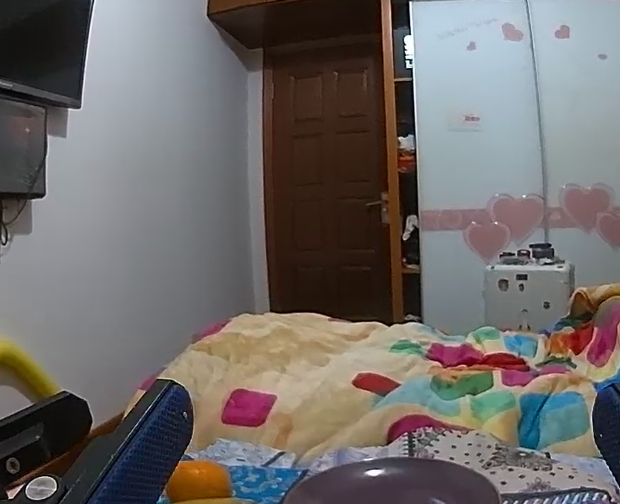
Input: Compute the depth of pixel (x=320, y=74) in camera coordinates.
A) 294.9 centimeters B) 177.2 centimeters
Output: A) 294.9 centimeters
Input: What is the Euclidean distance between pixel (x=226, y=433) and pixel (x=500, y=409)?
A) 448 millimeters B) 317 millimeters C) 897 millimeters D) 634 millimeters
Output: A) 448 millimeters
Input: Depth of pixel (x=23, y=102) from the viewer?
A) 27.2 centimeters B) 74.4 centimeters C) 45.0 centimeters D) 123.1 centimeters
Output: D) 123.1 centimeters
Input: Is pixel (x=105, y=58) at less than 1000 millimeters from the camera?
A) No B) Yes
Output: A) No
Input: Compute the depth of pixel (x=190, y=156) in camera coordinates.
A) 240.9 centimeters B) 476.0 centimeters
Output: A) 240.9 centimeters
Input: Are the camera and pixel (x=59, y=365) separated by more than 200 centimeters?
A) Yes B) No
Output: B) No
